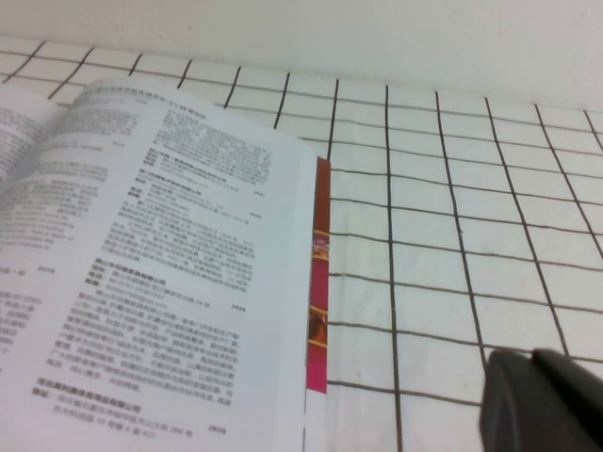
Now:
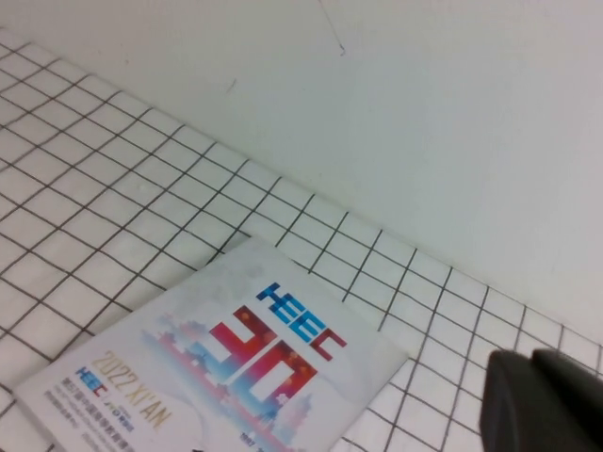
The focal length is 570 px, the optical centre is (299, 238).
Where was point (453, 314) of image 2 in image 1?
[410, 125]
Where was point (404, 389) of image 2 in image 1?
[389, 203]
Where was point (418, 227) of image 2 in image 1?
[330, 50]
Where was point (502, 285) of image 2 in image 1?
[451, 85]
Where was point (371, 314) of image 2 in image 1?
[313, 148]
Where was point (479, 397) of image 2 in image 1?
[482, 187]
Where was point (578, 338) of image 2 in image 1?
[557, 111]
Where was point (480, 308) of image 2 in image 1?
[437, 113]
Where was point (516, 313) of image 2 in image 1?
[480, 107]
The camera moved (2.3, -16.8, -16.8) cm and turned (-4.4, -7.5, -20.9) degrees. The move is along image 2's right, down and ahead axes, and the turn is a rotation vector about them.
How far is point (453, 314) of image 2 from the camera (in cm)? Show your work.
Same point in image 1: (410, 125)
Lens distortion: small
Corrected for the turn = (410, 125) rotated by (4.4, 7.5, 20.9) degrees = (534, 138)
Shift in y = 138 − 314 = -176 px
Pixels from centre = 138 − 238 = -100 px
Depth = (focal length × move down − pixels from centre × move ahead) ÷ shift = (570 × (-16.8) − (-100) × (-16.8)) ÷ (-176) = (-9576 − 1680) ÷ (-176) = -11256 ÷ (-176) = 64.0 cm
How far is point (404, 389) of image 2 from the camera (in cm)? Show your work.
Same point in image 1: (389, 203)
Lens distortion: small
Corrected for the turn = (389, 203) rotated by (4.4, 7.5, 20.9) degrees = (482, 208)
Shift in y = 208 − 389 = -181 px
Pixels from centre = 208 − 238 = -30 px
Depth = (focal length × move down − pixels from centre × move ahead) ÷ shift = (570 × (-16.8) − (-30) × (-16.8)) ÷ (-181) = (-9576 − 504) ÷ (-181) = -10080 ÷ (-181) = 55.7 cm
